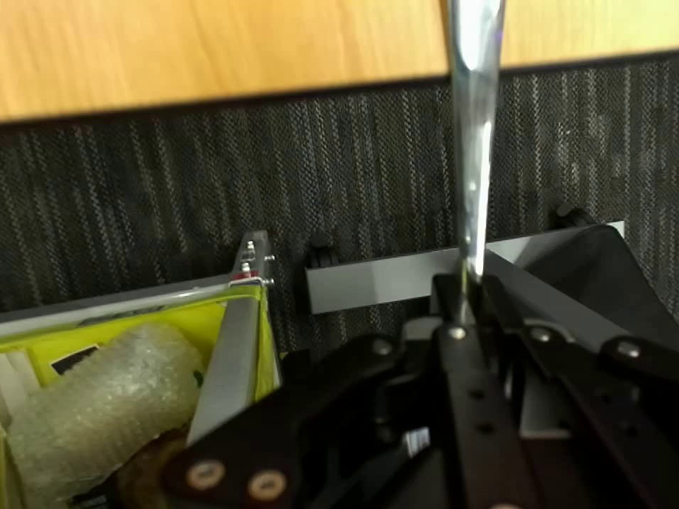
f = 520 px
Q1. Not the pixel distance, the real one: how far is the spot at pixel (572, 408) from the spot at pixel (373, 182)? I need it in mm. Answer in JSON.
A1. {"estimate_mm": 846}

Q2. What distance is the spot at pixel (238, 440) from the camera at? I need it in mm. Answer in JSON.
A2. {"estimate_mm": 90}

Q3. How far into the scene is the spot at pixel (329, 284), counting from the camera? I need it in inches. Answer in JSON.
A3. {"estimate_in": 34.0}

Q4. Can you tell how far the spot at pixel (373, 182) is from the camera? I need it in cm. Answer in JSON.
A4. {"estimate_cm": 92.3}

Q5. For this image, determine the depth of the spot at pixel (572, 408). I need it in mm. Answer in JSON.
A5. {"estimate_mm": 91}

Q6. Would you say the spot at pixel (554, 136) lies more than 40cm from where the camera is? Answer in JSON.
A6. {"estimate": true}

